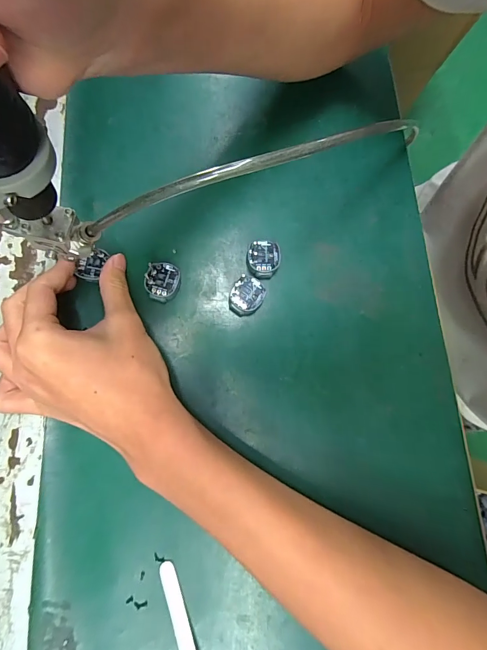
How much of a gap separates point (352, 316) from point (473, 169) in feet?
0.522

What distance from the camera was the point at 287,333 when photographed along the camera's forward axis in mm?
274

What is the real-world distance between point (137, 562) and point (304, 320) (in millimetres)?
197

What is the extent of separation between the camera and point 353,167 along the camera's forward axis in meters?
0.290

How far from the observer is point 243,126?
0.953 feet

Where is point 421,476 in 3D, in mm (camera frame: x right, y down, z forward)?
(120, 99, 270)

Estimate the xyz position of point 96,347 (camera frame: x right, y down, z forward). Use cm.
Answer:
(-8.8, 1.1, 20.7)

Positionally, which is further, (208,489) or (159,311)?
(159,311)

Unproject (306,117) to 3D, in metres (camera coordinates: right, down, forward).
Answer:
(0.055, -0.186, 0.296)

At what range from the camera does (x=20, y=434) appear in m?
0.248

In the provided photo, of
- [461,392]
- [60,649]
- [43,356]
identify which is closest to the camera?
[43,356]

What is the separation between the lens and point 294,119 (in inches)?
11.65

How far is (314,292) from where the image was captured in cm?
27.9

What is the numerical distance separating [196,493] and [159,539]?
0.072 metres

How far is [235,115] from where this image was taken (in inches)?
11.32

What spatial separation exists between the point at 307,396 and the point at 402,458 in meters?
0.074

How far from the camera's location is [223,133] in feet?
0.943

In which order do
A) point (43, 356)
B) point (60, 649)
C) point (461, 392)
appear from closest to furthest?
1. point (43, 356)
2. point (60, 649)
3. point (461, 392)

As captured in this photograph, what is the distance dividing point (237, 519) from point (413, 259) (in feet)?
0.737

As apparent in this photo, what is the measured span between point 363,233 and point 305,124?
0.111 m

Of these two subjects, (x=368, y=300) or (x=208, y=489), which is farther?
(x=368, y=300)

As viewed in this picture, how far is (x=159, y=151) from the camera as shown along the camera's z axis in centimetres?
27.5

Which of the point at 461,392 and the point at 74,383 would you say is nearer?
the point at 74,383
